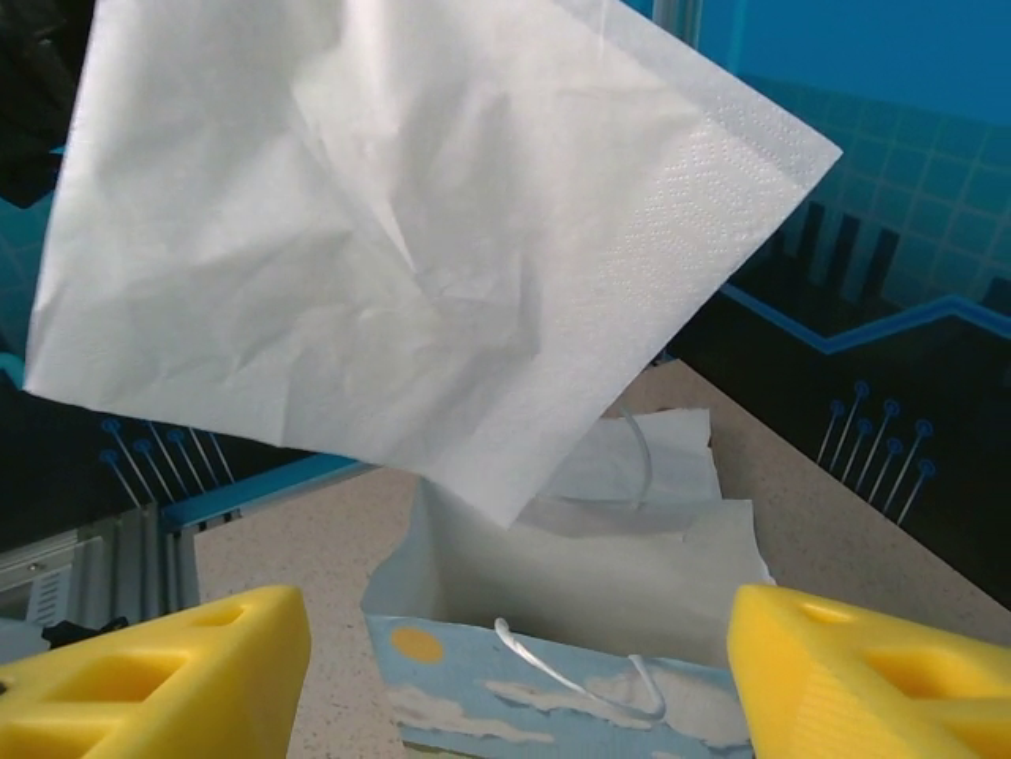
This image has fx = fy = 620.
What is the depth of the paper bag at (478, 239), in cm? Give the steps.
True size ≈ 19.9 cm
Opposite edges: (73, 126), (702, 302)
Size in the image = √((702 - 73)² + (302 - 126)²) = 653 px
Depth = focal length × true size / size in the image = 620 × 19.9 / 653 = 18.9 cm
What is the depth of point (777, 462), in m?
0.76
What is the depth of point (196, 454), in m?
0.76
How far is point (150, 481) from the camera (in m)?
0.75
